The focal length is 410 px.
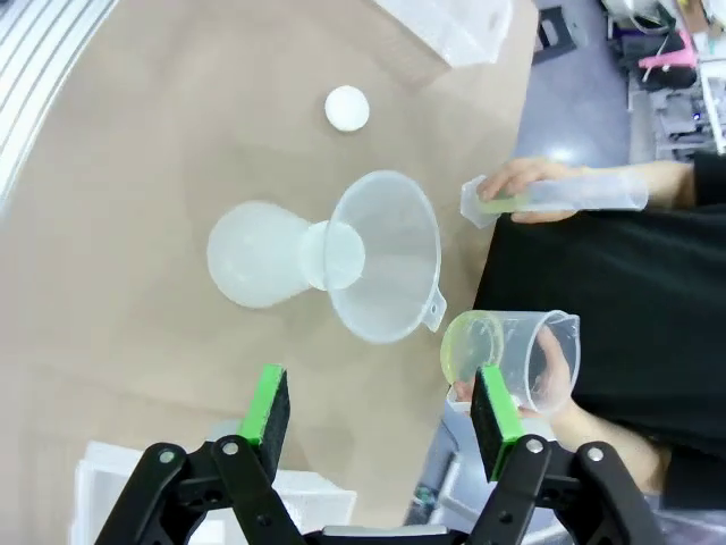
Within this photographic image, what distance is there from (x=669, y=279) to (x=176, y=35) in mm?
615

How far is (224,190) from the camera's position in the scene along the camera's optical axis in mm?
386

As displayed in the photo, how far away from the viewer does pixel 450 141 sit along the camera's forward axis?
0.555 metres

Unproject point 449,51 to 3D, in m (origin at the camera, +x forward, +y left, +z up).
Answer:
(0.518, -0.119, 0.323)

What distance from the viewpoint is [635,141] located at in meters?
3.146

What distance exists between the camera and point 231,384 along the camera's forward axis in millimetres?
399

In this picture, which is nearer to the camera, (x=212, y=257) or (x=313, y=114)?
(x=212, y=257)

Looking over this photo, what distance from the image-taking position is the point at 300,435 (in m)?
0.445

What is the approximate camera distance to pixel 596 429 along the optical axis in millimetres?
408

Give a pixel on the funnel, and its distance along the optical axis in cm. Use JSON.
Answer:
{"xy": [386, 257], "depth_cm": 27.5}

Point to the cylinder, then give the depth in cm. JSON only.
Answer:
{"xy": [559, 194], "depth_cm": 39.6}

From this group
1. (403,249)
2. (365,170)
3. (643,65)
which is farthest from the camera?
(643,65)

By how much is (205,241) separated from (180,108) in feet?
0.448

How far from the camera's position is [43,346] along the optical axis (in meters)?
0.289

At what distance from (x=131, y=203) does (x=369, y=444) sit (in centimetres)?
39.8

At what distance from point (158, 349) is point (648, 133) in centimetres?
466.7

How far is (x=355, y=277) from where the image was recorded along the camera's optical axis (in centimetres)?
27.7

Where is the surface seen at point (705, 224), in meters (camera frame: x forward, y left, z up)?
(0.367, -0.404, 0.063)

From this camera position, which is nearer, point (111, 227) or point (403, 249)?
point (403, 249)
